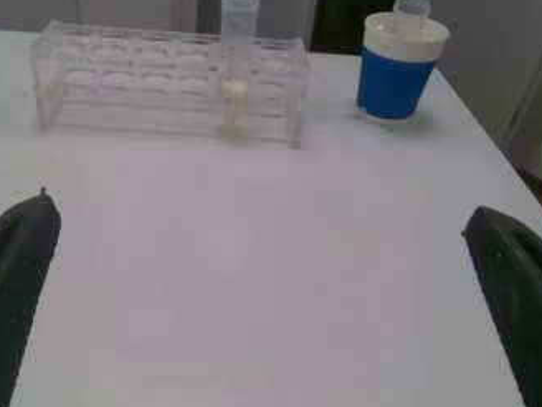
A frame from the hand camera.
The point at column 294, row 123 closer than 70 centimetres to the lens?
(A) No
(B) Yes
B
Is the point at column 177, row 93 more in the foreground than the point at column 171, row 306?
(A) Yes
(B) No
B
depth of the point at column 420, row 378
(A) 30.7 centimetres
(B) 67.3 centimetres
A
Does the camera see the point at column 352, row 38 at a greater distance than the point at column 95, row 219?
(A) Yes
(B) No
A
